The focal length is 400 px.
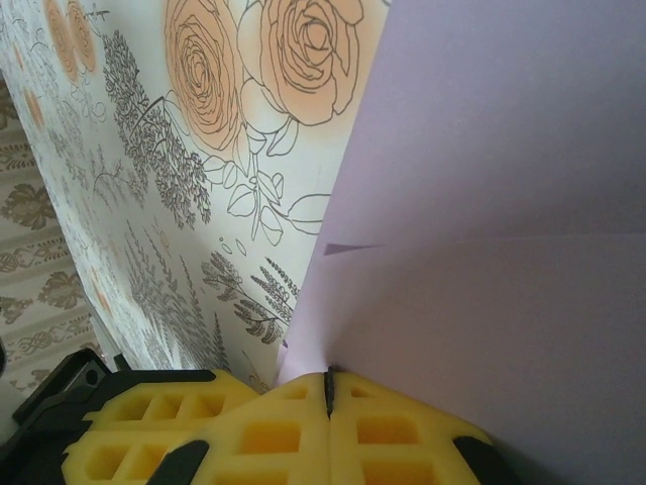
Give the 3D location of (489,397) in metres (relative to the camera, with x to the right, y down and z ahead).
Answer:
(0.026, 0.024, 0.061)

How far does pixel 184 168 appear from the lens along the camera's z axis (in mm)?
124

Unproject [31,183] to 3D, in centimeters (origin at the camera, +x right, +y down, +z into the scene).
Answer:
(-41.2, -8.2, 54.5)

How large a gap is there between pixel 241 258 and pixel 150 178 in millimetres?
67

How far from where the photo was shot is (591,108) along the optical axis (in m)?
0.04

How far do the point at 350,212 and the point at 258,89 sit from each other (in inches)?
1.29

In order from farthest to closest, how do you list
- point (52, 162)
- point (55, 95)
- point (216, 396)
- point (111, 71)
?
point (52, 162), point (55, 95), point (111, 71), point (216, 396)

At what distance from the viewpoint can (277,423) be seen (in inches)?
2.76

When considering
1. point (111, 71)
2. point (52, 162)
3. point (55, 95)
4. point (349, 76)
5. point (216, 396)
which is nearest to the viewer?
point (349, 76)

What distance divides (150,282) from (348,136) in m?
0.19

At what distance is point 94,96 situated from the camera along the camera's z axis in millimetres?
178

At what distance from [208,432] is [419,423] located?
36mm

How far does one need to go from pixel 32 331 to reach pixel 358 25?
0.73m

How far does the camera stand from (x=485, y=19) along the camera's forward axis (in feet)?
0.14

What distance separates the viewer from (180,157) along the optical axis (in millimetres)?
124

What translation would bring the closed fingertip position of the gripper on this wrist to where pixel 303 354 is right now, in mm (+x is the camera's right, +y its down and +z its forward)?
(-7, -6, 11)

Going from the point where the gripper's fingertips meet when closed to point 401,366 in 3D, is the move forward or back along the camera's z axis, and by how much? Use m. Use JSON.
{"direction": "back", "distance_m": 0.018}

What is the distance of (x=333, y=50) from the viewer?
62 mm

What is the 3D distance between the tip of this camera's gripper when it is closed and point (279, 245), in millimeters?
37

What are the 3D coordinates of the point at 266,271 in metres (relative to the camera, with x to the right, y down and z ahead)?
(-0.016, 0.008, 0.105)

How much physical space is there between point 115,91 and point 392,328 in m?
0.14

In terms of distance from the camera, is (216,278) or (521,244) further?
(216,278)

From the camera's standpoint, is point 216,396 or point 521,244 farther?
point 216,396

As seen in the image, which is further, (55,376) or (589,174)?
(55,376)

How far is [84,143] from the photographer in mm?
230

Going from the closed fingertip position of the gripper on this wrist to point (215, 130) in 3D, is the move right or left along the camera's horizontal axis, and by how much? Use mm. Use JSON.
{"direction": "left", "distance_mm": 29}

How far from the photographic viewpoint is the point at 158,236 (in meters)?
0.17
